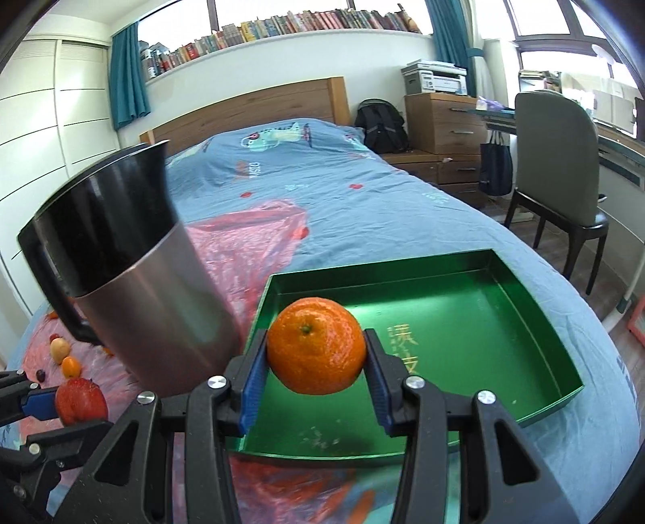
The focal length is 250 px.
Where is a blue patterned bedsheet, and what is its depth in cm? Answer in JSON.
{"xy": [368, 211], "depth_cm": 49.6}
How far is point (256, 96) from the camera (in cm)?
134.2
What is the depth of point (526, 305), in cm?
19.6
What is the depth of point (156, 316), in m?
0.159
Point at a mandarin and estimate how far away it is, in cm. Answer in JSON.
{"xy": [317, 352], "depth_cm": 8.9}
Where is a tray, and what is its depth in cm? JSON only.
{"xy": [460, 319], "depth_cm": 23.1}
